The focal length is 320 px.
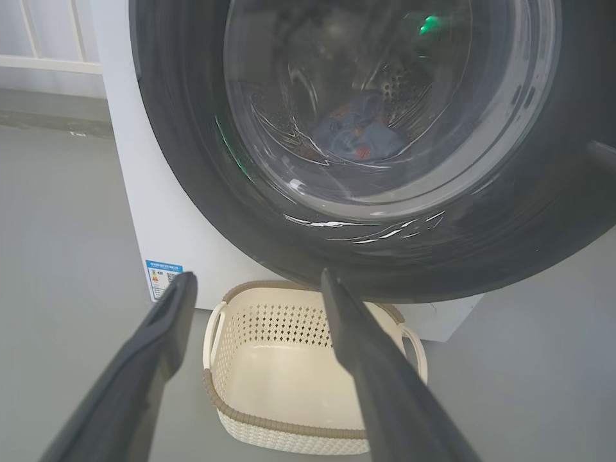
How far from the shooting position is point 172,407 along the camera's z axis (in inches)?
18.05

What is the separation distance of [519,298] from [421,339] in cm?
32.8

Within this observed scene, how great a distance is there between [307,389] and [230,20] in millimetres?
534

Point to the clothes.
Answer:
(355, 131)

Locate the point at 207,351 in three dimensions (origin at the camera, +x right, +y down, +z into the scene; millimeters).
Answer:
(-125, 152, 383)

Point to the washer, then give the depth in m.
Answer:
(145, 161), 0.394 m

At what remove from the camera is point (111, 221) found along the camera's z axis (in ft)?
2.38

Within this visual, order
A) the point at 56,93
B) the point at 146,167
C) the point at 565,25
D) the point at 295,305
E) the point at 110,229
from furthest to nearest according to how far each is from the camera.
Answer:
the point at 56,93 → the point at 110,229 → the point at 295,305 → the point at 146,167 → the point at 565,25

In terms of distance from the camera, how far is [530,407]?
1.877 ft

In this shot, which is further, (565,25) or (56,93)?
(56,93)

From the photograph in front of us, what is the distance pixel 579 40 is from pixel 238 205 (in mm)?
379

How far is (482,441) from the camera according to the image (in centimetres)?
51.0

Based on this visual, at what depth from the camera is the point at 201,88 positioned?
1.095ft

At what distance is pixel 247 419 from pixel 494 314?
62.3 centimetres

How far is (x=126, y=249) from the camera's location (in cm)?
67.2

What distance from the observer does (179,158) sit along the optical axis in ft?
1.20

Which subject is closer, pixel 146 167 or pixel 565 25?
pixel 565 25

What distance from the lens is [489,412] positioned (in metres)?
0.55

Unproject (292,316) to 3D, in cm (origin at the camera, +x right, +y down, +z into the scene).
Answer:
(-2.7, 15.0, 55.0)
